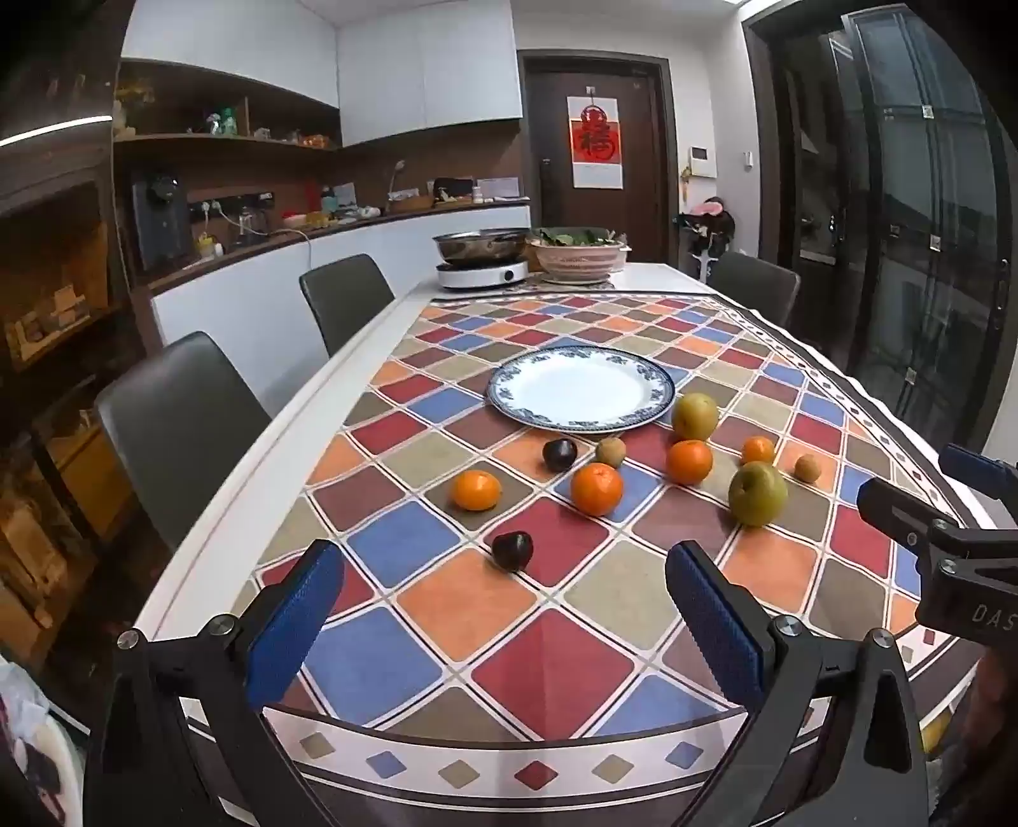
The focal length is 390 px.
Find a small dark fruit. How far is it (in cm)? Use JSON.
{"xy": [510, 549], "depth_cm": 24.4}
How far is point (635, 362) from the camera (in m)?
0.492
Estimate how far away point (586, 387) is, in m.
0.459
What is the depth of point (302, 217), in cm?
151.9
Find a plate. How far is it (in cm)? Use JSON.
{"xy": [574, 389], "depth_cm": 45.8}
